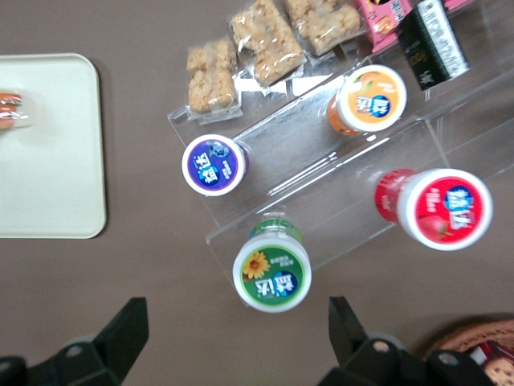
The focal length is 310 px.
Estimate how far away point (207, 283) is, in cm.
46.4
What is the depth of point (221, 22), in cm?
42.6
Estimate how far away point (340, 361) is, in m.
0.116
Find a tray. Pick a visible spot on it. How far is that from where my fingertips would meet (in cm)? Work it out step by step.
Where the fingertips would meet: pixel (241, 300), depth: about 15.5 cm
Tray: pixel (52, 195), depth: about 46.6 cm
Forward = object depth - fingertip depth = 46.6 - 15.5 = 31.1 cm
Right of the fingertips: about -30.6 cm
Down from the fingertips: about -5.1 cm
Total distance = sqrt(forward^2 + right^2 + down^2) = sqrt(31.1^2 + (-30.6)^2 + (-5.1)^2) = 43.9 cm
